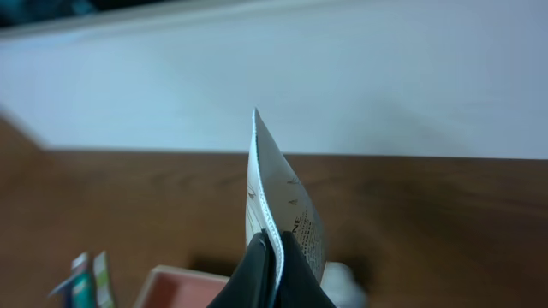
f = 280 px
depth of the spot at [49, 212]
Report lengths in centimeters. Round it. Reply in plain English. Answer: The spot at [49, 212] has a depth from the camera of 76 centimeters.
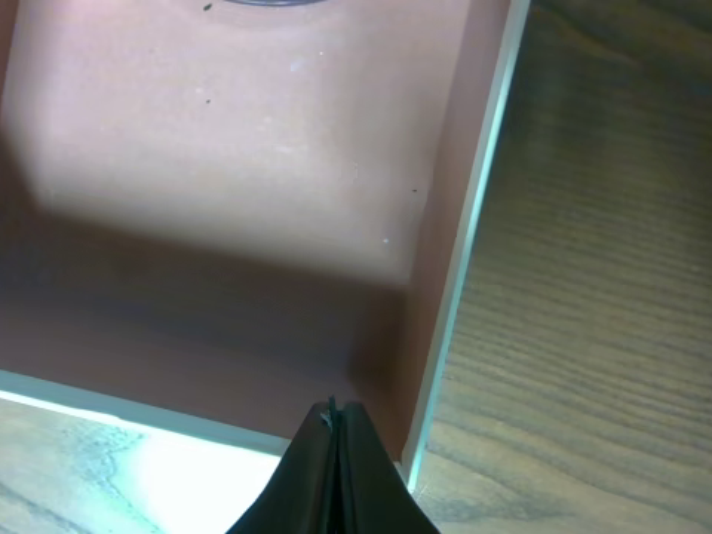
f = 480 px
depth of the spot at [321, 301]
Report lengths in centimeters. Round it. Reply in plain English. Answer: The spot at [321, 301] has a depth from the camera of 19 centimeters.
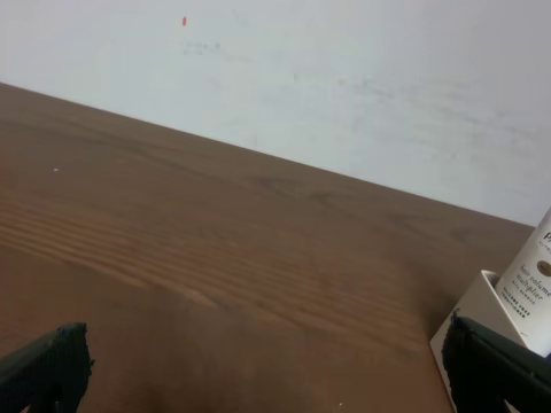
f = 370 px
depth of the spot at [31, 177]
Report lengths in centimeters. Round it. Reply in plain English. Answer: The spot at [31, 177] has a depth from the camera of 41 centimeters.
